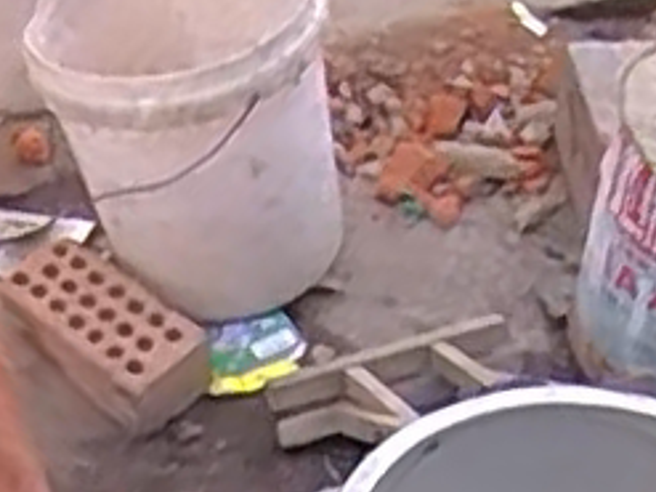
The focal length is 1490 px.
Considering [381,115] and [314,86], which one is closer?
[314,86]

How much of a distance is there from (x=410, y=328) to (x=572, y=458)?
0.501 metres

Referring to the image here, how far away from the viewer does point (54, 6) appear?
1.563 meters

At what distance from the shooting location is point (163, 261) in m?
1.602

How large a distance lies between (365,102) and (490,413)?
739mm

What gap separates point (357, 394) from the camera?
1.508 meters

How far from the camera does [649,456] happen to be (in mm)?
1189

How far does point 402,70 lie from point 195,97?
1.788ft

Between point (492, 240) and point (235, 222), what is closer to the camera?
point (235, 222)

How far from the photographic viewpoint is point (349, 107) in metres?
1.871

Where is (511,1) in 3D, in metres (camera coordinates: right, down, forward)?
(0.253, -0.337, 2.037)

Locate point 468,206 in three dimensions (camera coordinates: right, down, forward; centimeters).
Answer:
(16.8, -4.8, 177.6)

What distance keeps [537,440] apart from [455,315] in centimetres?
46.5

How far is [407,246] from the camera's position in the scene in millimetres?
1764

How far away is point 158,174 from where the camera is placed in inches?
58.64

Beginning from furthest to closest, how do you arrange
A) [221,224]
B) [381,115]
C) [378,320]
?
1. [381,115]
2. [378,320]
3. [221,224]

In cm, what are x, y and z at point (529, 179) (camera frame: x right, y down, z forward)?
(24.3, -8.0, 179.3)

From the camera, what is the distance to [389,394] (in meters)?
1.478

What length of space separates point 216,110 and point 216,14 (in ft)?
0.747

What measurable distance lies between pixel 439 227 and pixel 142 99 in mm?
491

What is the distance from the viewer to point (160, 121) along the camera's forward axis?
1414mm

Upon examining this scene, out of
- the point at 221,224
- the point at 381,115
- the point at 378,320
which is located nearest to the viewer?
the point at 221,224
